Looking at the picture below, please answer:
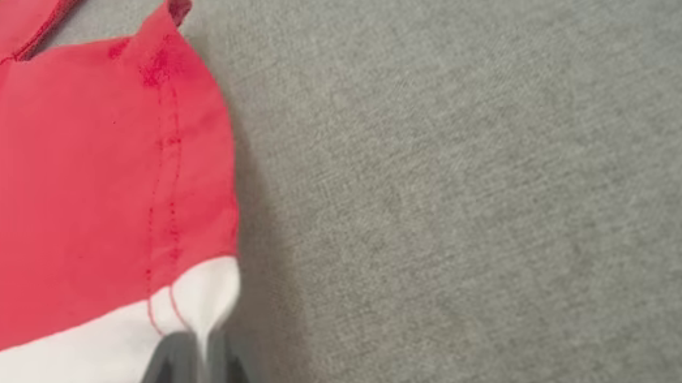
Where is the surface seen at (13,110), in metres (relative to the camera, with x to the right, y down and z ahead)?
(-0.103, -0.027, 0.195)

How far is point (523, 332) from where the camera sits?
113 millimetres

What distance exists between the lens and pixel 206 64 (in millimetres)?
193

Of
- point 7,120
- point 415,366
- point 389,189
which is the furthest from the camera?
point 7,120

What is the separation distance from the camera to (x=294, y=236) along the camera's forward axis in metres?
0.142

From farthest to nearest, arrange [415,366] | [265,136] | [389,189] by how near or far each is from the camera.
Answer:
[265,136]
[389,189]
[415,366]

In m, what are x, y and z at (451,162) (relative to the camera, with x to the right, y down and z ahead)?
(0.022, -0.005, 0.138)

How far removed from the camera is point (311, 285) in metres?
0.134

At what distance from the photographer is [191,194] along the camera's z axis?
0.143m

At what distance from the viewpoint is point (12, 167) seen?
175 mm

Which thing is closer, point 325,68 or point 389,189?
point 389,189

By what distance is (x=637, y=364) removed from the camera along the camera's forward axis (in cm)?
10.4

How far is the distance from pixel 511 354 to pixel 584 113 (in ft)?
0.163

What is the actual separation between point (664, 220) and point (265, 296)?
73mm

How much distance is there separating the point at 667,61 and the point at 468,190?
0.137 ft

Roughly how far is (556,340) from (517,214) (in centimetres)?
2.5

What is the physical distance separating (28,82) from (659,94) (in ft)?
0.574

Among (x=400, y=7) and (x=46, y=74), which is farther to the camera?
(x=46, y=74)

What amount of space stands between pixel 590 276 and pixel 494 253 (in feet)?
0.053

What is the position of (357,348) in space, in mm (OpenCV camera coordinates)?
(3, 30, 122)

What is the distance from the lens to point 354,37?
0.172 metres

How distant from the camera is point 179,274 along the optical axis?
12.5cm

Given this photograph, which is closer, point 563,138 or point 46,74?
point 563,138
